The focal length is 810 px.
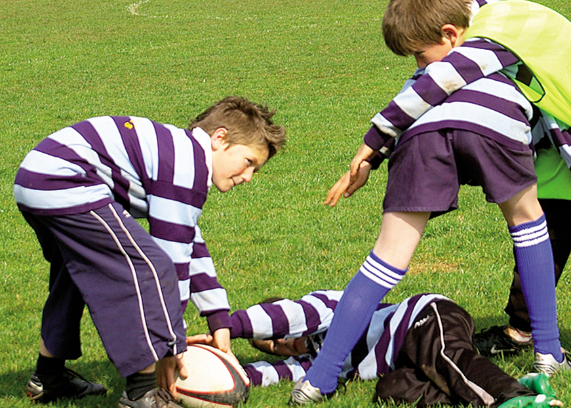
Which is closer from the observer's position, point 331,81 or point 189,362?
point 189,362

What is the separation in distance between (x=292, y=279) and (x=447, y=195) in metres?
2.56

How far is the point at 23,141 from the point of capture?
11835 millimetres

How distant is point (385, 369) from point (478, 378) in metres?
0.63

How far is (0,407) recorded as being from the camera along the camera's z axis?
409 centimetres

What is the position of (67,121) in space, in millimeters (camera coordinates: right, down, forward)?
(-3586, -1362, 13428)

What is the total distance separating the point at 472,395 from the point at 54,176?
2206 millimetres

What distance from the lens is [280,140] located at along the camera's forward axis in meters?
4.17

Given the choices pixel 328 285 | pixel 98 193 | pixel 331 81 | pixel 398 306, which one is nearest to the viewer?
pixel 98 193

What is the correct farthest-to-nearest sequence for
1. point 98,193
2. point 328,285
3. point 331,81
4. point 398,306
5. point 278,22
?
point 278,22, point 331,81, point 328,285, point 398,306, point 98,193

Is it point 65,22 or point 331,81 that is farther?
point 65,22

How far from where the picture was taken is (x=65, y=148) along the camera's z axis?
3775 mm

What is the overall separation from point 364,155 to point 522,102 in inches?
32.0

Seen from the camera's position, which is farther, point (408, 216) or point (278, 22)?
point (278, 22)

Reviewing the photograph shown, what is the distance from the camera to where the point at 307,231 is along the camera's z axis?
747 centimetres

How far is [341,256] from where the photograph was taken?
22.0 ft

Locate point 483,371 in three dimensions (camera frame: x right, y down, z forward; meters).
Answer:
(0.96, 0.81, 3.86)

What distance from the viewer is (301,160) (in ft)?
33.3

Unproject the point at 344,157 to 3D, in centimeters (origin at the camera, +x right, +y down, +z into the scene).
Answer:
(74, -59, 1014)

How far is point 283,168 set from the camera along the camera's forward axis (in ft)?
32.3

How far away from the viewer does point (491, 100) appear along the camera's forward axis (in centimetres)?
383

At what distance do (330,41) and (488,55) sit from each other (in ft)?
57.2

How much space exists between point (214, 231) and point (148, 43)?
15465 mm
